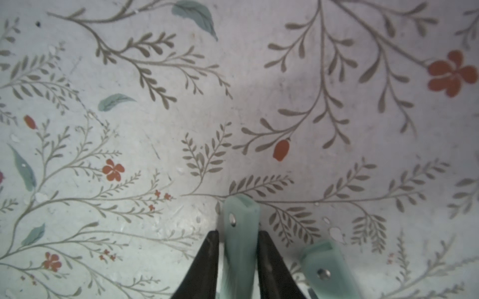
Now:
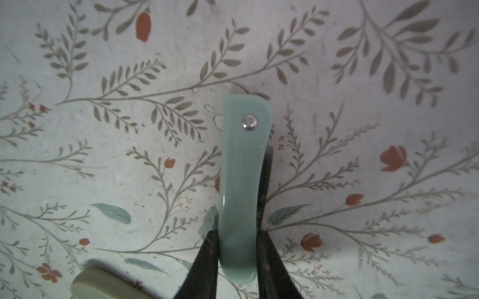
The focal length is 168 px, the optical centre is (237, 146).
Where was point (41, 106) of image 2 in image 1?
[166, 194]
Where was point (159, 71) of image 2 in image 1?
[286, 184]
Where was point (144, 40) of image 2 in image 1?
[279, 160]
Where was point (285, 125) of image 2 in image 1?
[396, 244]
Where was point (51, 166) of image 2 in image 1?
[158, 244]
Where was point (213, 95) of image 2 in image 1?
[332, 210]
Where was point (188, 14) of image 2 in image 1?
[324, 147]
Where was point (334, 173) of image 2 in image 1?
[438, 293]
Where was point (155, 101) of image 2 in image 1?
[276, 207]
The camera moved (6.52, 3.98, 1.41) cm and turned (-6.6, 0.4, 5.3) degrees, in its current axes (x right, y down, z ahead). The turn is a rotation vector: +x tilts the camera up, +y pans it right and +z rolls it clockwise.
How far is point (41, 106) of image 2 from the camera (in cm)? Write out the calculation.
Match in image 1: (166, 194)
Lens distortion: small
Without the rotation = (166, 194) rotated by (6.6, -0.4, -5.3) degrees = (170, 180)
Shift in x = 170 - 41 = 129 px
Pixels from centre = 170 - 237 = -67 px
Depth = (focal length * move right - pixels from centre * move ahead) / shift = (168 * 6.52 - (-67) * 1.41) / 129 = (1095.36 - (-94.47)) / 129 = 1189.83 / 129 = 9.2 cm
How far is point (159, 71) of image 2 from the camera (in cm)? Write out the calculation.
Match in image 1: (286, 184)
Lens distortion: small, but non-square pixels can throw off triangulation
Estimated depth ~ 8.0 cm
